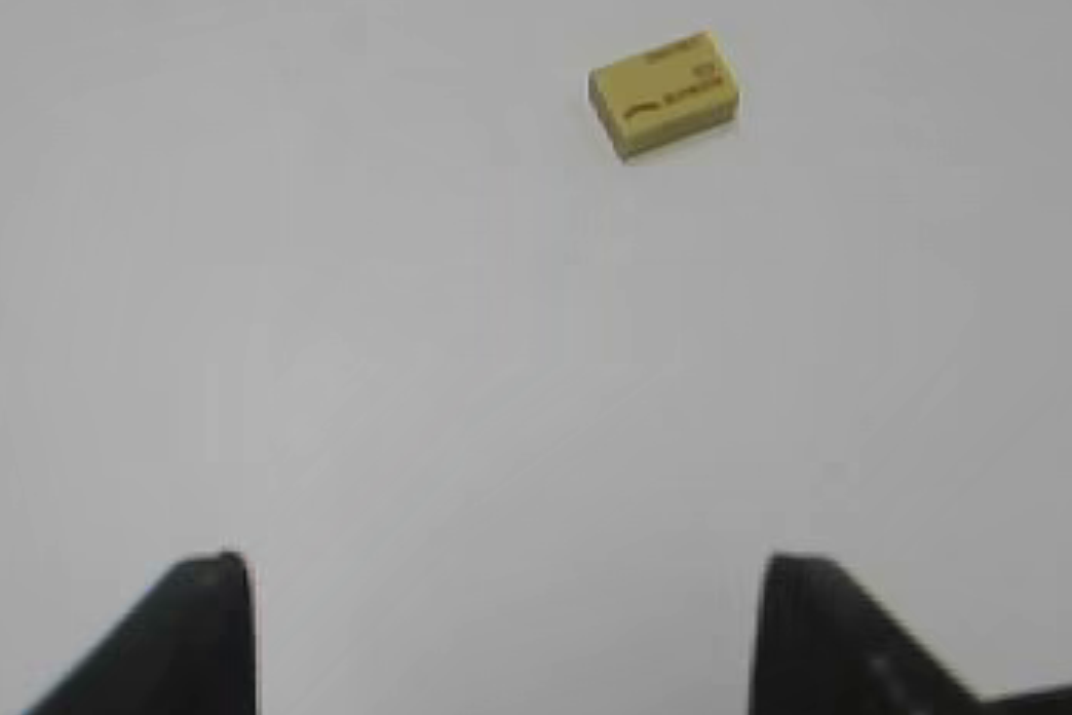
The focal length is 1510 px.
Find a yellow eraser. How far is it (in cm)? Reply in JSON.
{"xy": [660, 97], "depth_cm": 37.0}
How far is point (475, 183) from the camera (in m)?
0.37
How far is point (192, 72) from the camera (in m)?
0.39
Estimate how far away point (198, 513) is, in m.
0.34
